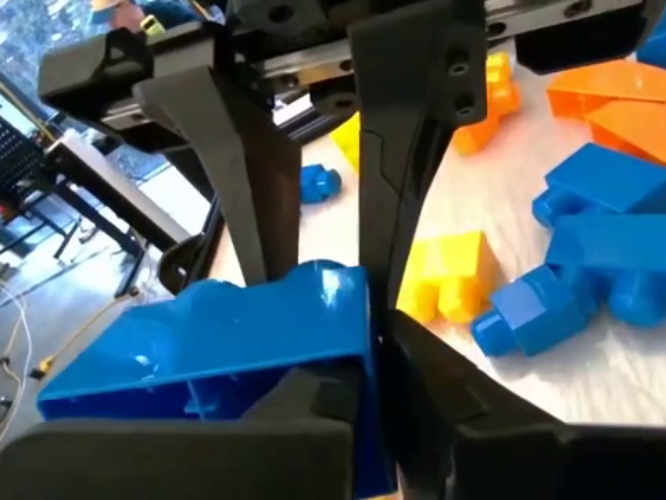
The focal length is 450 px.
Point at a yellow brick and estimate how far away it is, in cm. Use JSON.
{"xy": [441, 271], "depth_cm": 30.2}
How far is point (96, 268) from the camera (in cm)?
345.0
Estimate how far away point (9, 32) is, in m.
2.819
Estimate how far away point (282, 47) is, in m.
0.137
